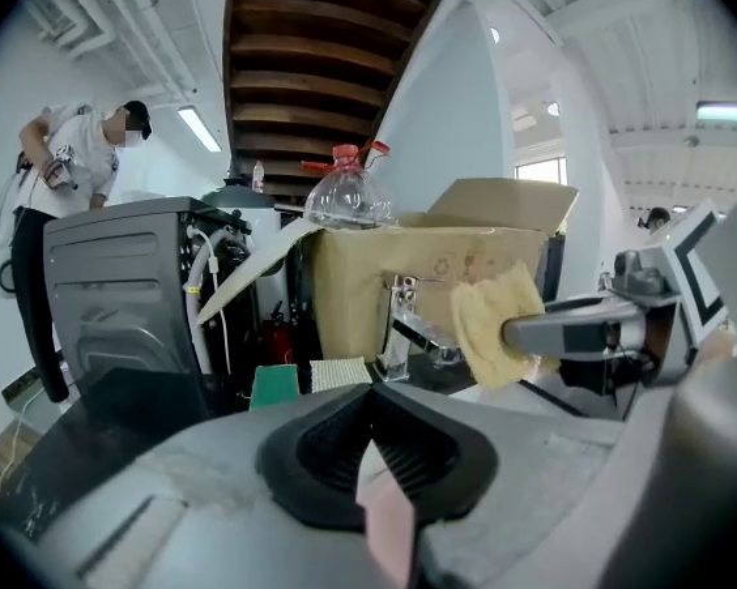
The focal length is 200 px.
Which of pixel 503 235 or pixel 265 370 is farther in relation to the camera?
pixel 503 235

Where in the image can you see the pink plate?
[387, 519]

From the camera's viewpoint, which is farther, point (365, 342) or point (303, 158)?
point (303, 158)

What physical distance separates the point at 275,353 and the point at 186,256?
0.581m

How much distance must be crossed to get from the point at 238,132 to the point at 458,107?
176.4cm

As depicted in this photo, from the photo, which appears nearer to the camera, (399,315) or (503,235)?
(399,315)

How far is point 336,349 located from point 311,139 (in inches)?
76.08

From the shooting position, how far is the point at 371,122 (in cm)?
136.6

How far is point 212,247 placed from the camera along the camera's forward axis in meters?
0.368

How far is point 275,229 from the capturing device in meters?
1.085

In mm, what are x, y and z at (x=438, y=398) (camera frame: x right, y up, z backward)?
(34, -51, -87)

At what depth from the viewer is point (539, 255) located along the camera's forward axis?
1.312 feet

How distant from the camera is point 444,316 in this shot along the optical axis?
372 mm

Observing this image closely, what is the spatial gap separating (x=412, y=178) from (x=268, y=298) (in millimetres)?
1226

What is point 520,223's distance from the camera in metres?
0.479

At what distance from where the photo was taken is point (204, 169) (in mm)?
2314

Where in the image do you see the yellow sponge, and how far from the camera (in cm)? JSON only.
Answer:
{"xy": [493, 324], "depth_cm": 14.5}

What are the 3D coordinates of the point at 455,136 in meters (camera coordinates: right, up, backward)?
(0.462, 0.821, -0.803)

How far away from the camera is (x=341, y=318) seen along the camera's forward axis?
32.4 cm
